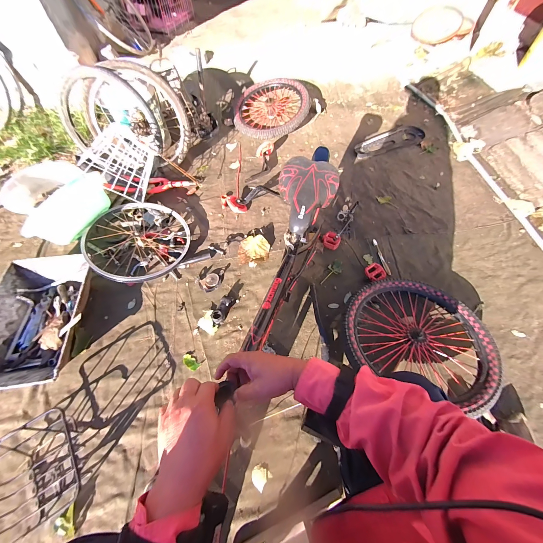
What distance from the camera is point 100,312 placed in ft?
3.03

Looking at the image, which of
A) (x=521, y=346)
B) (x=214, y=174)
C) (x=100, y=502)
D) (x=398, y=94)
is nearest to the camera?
(x=100, y=502)

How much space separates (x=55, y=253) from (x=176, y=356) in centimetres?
74.3

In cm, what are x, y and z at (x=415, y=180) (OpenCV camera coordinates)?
(78.5, -49.5, 128.9)

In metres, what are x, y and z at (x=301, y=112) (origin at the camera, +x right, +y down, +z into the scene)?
(0.178, -0.946, 1.408)

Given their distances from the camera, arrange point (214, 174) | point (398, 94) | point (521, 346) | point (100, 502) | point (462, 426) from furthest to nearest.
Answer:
1. point (398, 94)
2. point (214, 174)
3. point (521, 346)
4. point (100, 502)
5. point (462, 426)

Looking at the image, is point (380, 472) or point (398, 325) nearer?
point (380, 472)

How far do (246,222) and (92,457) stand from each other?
99.8 centimetres

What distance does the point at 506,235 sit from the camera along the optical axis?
42.35 inches

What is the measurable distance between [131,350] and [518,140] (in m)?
2.12

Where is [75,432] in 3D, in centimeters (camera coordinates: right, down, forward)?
(-59.1, 48.5, 71.1)

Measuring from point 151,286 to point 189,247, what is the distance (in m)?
0.22

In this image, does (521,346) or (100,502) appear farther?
(521,346)

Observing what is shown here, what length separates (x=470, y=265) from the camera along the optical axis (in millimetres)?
1014

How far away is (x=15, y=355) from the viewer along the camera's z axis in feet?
2.65

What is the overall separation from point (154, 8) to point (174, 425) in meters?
2.65

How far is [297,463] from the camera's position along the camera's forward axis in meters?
0.69

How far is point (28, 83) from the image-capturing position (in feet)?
4.33

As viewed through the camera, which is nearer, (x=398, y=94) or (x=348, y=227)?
(x=348, y=227)

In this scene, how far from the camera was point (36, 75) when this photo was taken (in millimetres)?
1313

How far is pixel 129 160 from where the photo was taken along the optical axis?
1.13 meters

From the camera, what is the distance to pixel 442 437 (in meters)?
0.26

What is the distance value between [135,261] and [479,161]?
1.86 m
